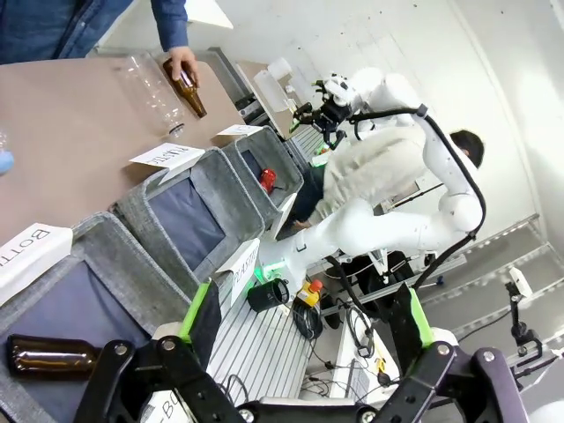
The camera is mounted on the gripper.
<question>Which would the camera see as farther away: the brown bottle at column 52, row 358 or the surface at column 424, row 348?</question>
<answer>Farther: the brown bottle at column 52, row 358</answer>
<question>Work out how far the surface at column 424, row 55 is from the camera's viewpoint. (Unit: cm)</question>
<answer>It's roughly 262.4 centimetres from the lens.</answer>
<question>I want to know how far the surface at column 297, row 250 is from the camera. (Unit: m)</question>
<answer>Close to 1.013 metres.</answer>
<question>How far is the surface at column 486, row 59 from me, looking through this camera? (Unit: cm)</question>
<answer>244.8 centimetres from the camera.</answer>
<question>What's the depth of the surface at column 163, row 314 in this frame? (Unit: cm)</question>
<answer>That's 45.2 centimetres.</answer>
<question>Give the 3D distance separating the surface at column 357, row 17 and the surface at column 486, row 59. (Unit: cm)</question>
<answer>Approximately 136.9 centimetres.</answer>
